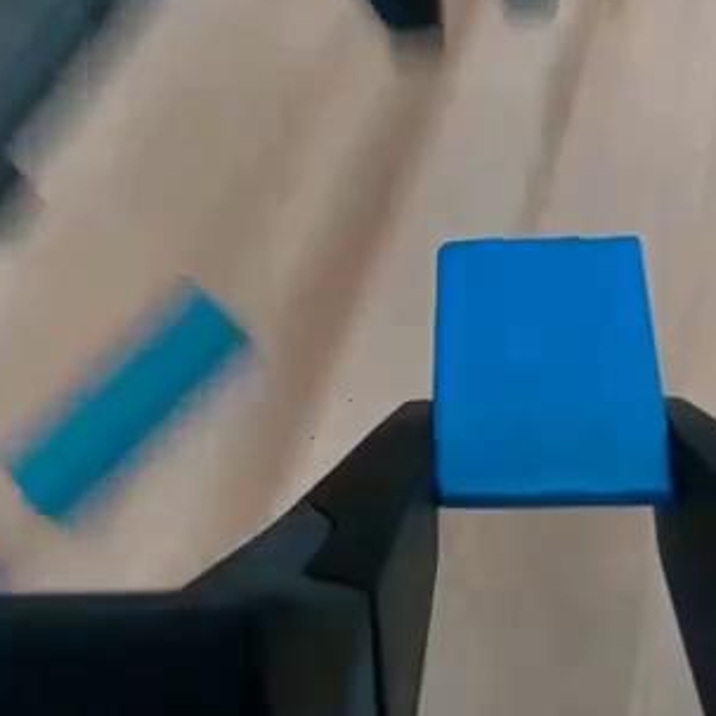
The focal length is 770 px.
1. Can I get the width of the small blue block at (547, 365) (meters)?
about 0.028 m
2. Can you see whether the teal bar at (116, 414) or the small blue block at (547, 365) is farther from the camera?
the teal bar
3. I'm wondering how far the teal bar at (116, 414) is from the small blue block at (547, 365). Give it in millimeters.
about 156 mm
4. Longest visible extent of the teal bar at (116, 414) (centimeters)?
about 7.0 cm
